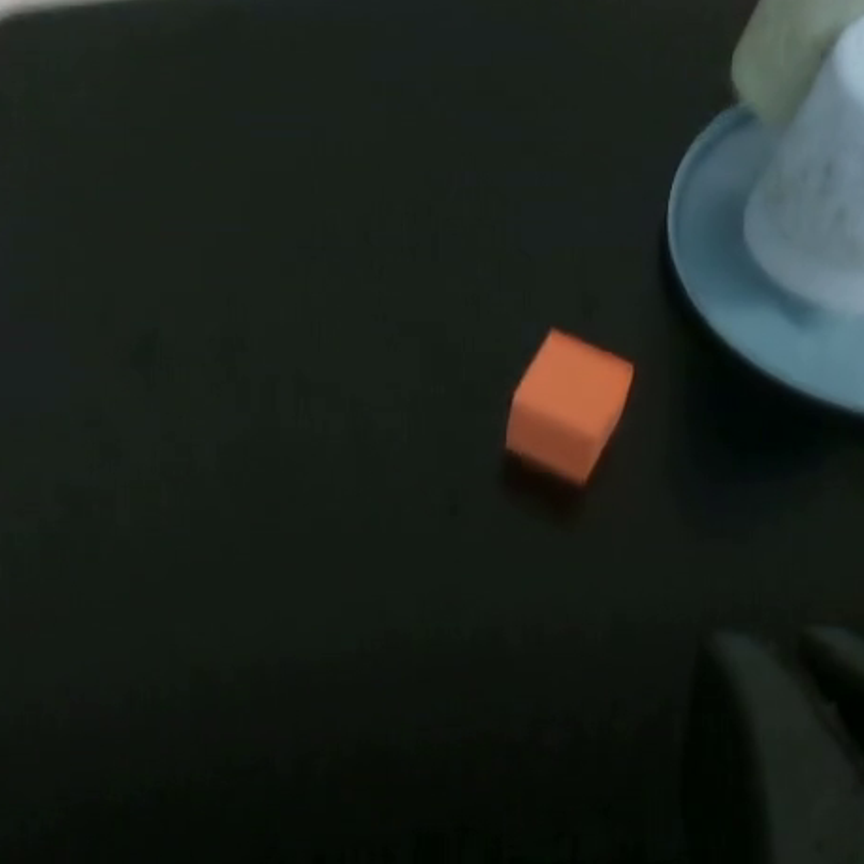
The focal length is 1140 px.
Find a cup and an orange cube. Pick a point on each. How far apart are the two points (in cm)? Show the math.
Cup: pixel (844, 209), depth ≈ 39.4 cm
Orange cube: pixel (569, 401), depth ≈ 42.1 cm
Offset in the image plane ≈ 10.9 cm
Depth offset = 42.1 - 39.4 = 2.7 cm
Straight-line distance = sqrt(offset in the image plane^2 + depth offset^2) = sqrt(10.9^2 + 2.7^2) = 11.2 cm
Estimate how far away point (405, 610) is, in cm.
41.2
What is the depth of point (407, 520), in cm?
43.0
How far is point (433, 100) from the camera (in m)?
0.544
